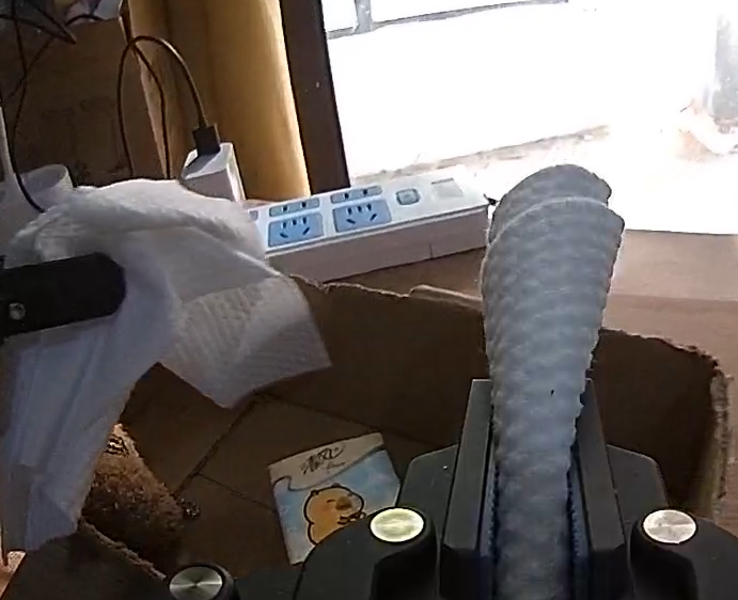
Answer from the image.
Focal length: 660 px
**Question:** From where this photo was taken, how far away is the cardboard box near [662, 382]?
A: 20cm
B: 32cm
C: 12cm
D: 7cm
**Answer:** A: 20cm

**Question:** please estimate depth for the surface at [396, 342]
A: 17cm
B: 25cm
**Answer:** B: 25cm

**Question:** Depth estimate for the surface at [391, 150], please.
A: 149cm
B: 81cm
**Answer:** A: 149cm

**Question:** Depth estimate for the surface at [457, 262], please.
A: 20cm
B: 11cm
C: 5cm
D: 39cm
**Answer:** D: 39cm

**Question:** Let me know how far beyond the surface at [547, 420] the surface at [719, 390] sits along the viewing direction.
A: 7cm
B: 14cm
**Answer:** A: 7cm

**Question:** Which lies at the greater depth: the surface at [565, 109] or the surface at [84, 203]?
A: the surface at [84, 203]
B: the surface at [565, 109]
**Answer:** B: the surface at [565, 109]

